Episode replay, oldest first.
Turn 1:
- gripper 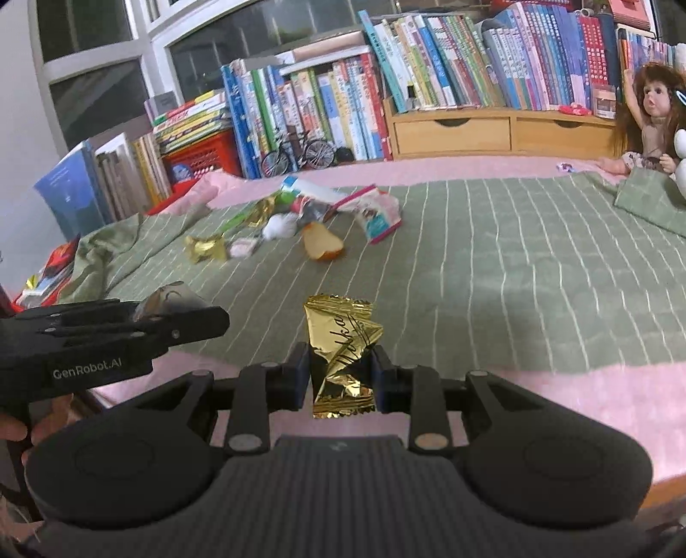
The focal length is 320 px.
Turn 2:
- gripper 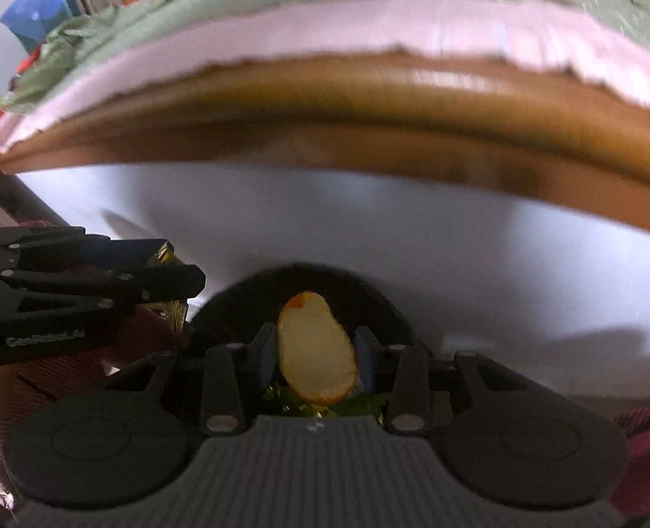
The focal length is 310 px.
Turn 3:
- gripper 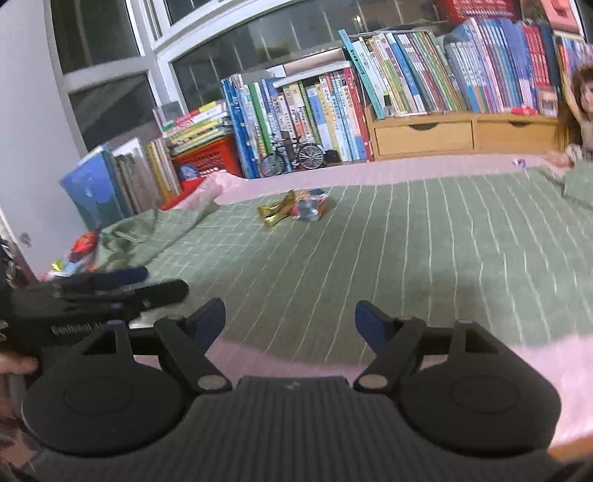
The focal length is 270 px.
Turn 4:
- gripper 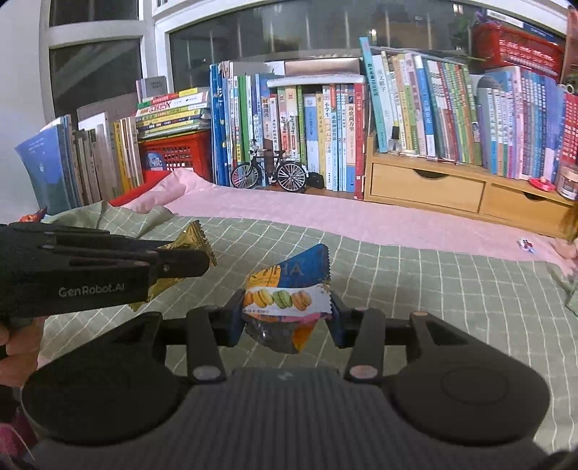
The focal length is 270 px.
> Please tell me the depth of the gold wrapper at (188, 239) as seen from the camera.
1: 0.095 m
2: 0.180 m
2: 0.180 m
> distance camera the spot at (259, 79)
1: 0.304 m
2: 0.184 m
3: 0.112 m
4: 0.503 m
4: 0.503 m
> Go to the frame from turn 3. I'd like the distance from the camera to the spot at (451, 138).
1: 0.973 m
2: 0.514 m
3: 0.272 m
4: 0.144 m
2: 0.514 m
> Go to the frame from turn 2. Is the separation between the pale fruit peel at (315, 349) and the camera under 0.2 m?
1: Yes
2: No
1: Yes
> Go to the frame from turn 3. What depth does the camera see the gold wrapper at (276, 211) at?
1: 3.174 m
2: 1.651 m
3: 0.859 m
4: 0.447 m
4: 0.447 m
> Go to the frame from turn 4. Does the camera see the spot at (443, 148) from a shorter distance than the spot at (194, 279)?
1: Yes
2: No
2: No
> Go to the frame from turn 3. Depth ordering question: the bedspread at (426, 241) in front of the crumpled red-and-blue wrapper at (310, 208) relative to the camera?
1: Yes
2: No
1: Yes
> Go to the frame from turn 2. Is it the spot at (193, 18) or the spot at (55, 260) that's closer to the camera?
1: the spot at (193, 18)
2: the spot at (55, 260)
2: the spot at (55, 260)
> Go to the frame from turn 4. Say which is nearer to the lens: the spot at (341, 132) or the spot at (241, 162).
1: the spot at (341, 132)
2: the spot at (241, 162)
1: the spot at (341, 132)
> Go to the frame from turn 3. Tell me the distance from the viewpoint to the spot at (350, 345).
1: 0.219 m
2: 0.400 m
1: 0.219 m
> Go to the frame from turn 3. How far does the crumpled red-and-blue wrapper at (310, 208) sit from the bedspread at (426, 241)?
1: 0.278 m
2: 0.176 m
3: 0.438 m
2: 0.176 m
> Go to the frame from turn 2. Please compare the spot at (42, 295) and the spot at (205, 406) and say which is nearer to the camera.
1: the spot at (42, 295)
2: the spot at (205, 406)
2: the spot at (205, 406)
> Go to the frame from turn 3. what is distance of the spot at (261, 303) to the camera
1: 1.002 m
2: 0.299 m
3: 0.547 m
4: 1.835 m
2: 0.299 m
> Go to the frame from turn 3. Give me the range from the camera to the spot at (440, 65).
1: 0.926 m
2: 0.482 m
2: 0.482 m
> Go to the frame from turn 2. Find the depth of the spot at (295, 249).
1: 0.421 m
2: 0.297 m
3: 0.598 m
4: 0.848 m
2: 0.297 m
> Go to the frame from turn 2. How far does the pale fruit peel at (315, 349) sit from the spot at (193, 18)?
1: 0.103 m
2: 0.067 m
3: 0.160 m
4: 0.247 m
4: 0.247 m
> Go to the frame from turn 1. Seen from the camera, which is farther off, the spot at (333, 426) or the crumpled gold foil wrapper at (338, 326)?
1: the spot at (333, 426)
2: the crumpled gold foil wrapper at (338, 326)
1: the spot at (333, 426)
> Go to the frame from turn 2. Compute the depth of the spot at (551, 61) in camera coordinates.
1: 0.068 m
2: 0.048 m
1: 0.068 m
